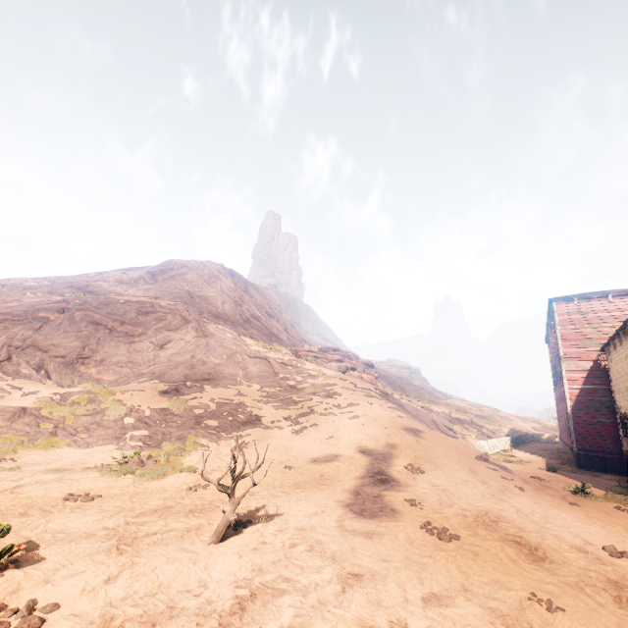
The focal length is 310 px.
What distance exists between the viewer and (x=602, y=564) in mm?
6324

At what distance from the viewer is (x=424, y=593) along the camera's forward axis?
16.1 ft

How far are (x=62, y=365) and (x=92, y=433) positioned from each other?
30.0ft

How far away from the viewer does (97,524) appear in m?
6.50

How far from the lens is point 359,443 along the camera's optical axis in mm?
13594

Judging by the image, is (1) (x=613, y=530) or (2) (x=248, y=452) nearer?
(1) (x=613, y=530)

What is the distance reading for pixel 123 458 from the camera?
454 inches

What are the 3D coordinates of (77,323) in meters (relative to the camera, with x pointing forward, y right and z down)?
(22.58, -17.04, 0.67)

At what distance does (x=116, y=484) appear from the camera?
9.30 m

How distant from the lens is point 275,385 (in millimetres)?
21016

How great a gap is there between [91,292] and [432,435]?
36518 mm

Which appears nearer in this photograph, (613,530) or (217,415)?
(613,530)

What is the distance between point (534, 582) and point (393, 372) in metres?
67.1

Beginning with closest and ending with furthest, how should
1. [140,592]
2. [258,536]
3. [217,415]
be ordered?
[140,592] → [258,536] → [217,415]

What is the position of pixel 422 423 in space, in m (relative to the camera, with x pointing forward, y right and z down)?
(21.58, 7.45, 7.52)

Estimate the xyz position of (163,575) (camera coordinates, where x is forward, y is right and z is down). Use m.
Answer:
(4.86, -2.33, 4.05)

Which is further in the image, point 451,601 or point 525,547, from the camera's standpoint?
point 525,547

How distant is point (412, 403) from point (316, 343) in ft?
112

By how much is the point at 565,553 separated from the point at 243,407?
45.6 feet

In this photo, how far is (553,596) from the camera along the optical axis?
5.11m

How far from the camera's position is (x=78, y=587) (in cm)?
446

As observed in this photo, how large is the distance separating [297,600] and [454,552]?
3597 mm

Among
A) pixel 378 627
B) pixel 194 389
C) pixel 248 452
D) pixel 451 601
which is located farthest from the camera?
pixel 194 389
